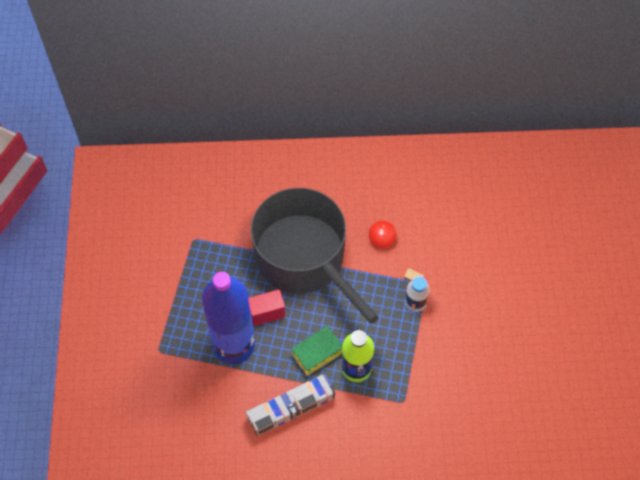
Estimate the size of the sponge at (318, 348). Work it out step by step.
Physical span ≈ 9.3 cm
Edge pixels: (298, 362), (336, 338)
Apparent span = √((336 − 298)² + (362 − 338)²) = 45 px
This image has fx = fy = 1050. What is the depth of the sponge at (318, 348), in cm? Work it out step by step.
Depth = focal length × physical span ÷ apparent span = 1050 × 9.3 ÷ 45 = 217.0 cm
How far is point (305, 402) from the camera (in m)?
2.09
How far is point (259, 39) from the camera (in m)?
2.21
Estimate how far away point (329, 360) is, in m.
2.16
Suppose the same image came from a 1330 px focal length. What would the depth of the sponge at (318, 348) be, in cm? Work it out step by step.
Depth = focal length × physical span ÷ apparent span = 1330 × 9.3 ÷ 45 = 274.9 cm
